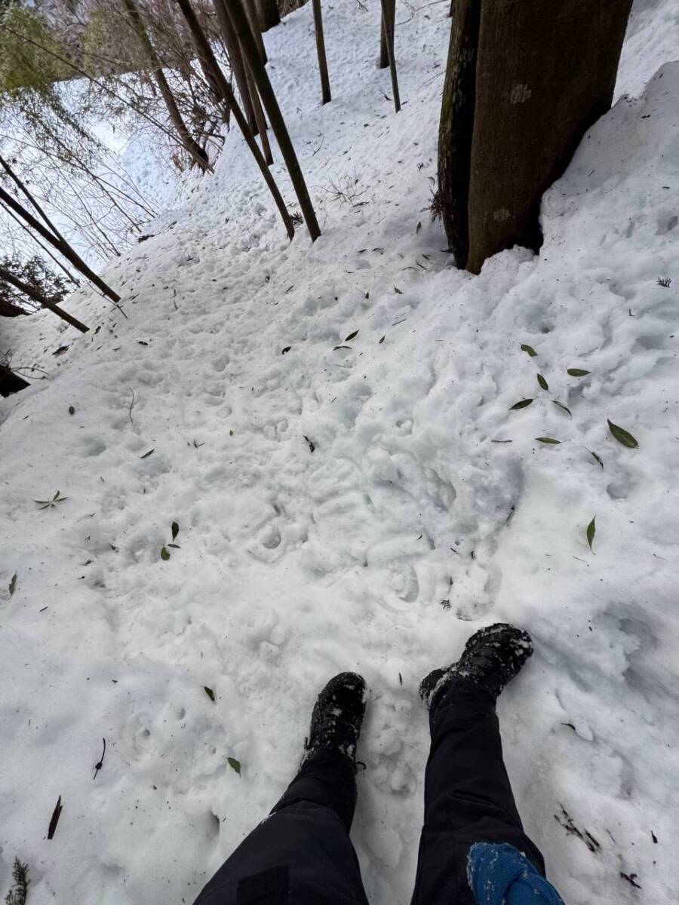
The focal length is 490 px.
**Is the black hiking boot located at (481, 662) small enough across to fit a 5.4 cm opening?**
no

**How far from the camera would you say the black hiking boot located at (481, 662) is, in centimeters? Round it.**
97 cm

